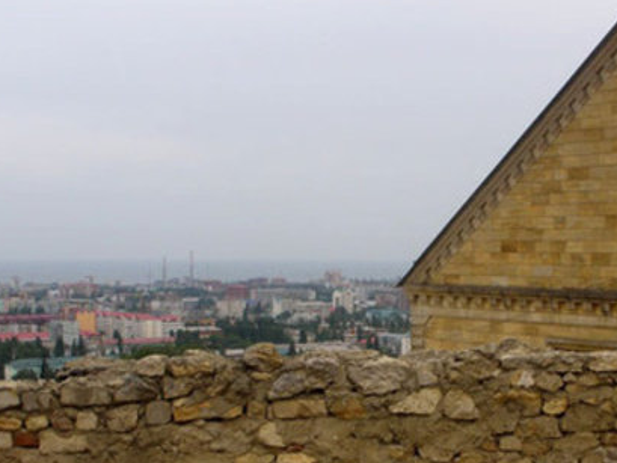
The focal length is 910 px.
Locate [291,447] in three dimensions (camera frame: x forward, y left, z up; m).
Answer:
(5.36, 0.10, -1.28)

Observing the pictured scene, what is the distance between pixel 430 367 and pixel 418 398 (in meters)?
0.20

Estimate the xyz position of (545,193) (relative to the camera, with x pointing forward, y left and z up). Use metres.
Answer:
(13.69, -3.60, 0.57)

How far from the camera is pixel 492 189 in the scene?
46.9 ft

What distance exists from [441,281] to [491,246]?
1.13m

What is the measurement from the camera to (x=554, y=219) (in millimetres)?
13533

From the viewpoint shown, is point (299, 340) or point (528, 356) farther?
point (299, 340)

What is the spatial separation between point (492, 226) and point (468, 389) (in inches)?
360

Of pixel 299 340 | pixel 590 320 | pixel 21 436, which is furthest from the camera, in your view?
pixel 299 340

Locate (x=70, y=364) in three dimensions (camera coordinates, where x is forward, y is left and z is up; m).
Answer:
(5.50, 1.44, -0.80)

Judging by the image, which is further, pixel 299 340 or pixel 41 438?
pixel 299 340

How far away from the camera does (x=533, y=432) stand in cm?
539

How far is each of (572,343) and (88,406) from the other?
956 cm

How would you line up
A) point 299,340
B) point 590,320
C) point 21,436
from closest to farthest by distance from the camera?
1. point 21,436
2. point 590,320
3. point 299,340

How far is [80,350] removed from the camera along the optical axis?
48.6 metres

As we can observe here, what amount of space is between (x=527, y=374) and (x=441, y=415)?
1.89ft

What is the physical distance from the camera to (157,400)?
5312 mm

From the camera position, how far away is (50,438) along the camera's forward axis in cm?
522

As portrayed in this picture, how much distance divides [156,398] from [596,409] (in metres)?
2.62

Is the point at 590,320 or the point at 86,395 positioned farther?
the point at 590,320

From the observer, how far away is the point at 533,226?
45.3 feet

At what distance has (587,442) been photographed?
5.38 meters

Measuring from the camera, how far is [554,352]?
553 centimetres
